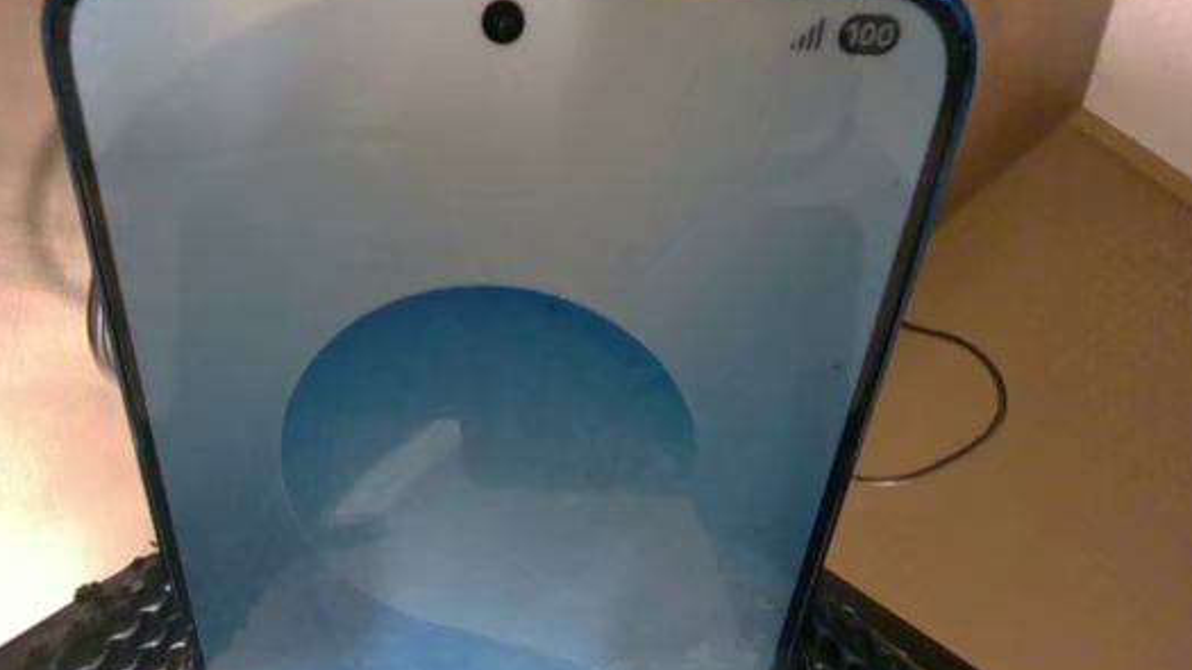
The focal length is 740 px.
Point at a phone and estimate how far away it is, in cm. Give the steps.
Position in the image: (507, 189)
Endpoints: (117, 339), (887, 353)
Size in pixels = √((887 − 117)² + (353 − 339)²) = 770 px
Real size ≈ 7.6 cm
Distance = focal length × real size / size in pixels = 740 × 7.6 / 770 = 7.3 cm
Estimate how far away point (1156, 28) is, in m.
0.543
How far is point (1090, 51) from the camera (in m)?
0.614
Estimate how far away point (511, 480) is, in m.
0.080
